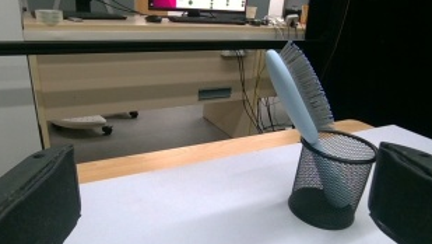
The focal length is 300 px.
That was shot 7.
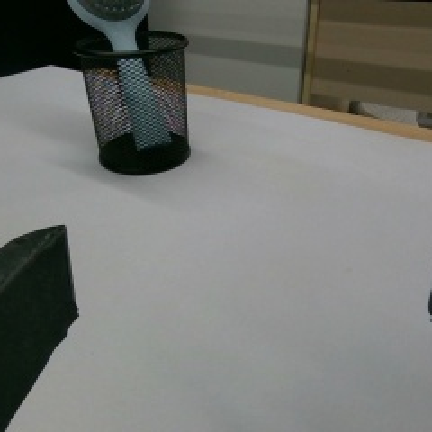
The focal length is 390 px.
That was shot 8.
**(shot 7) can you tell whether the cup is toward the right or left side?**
right

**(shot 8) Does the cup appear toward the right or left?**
left

